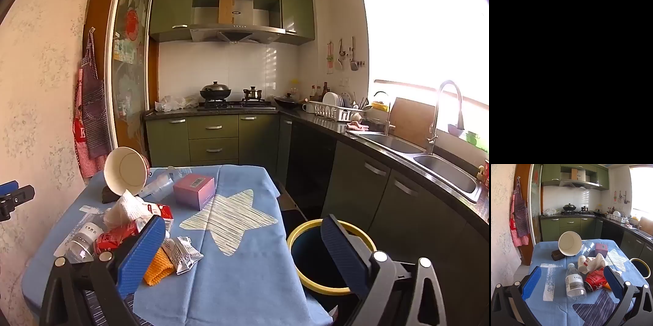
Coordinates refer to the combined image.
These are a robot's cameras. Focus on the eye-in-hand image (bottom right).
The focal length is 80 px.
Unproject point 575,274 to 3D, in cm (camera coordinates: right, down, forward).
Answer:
(1.3, 11.0, 26.8)

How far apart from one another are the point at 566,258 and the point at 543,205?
74.04 inches

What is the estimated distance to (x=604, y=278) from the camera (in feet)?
0.80

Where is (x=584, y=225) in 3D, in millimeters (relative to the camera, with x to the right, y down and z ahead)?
(282, -455, 1728)

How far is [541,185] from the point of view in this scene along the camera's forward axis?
55.31 inches

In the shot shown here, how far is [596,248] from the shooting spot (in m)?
0.44

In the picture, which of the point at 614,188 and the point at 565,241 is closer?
the point at 565,241

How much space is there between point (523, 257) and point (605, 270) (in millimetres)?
1700

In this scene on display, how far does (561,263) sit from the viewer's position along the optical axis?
395 millimetres

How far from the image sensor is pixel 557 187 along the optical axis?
159.5 centimetres

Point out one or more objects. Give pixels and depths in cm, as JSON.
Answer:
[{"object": "bottle", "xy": [575, 282], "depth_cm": 23.5}]

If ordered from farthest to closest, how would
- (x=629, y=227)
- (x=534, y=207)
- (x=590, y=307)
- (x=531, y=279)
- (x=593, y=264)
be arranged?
1. (x=534, y=207)
2. (x=629, y=227)
3. (x=593, y=264)
4. (x=590, y=307)
5. (x=531, y=279)

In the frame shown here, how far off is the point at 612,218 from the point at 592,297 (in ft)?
5.49

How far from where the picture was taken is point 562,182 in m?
1.33

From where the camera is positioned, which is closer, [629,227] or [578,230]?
[629,227]

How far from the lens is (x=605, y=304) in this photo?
7.69 inches

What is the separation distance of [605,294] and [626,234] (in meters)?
1.03

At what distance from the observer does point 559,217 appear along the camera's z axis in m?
1.53
